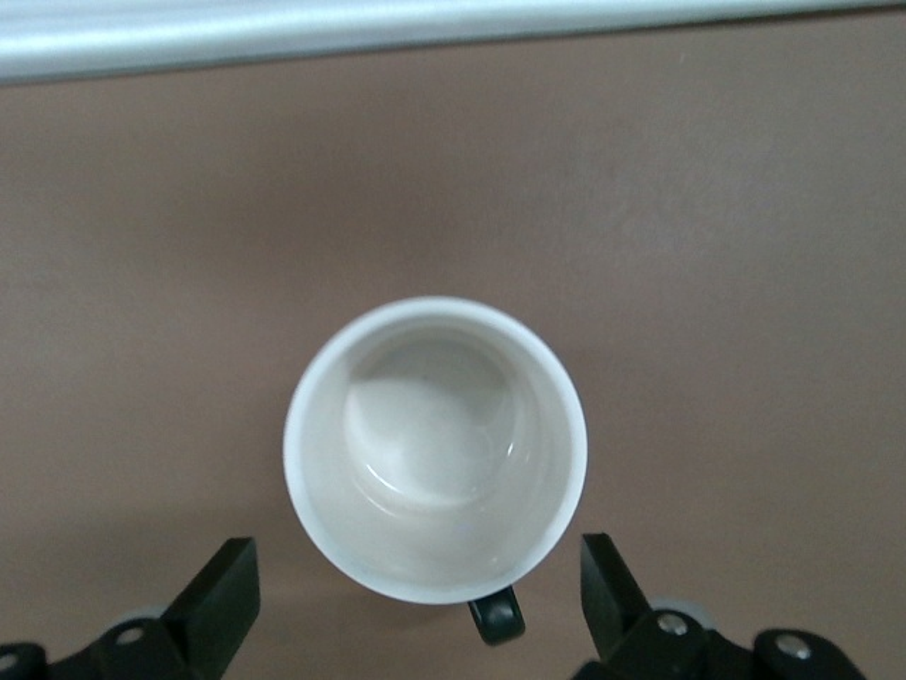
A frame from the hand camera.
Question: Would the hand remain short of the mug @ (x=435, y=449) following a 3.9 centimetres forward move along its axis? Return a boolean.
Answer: true

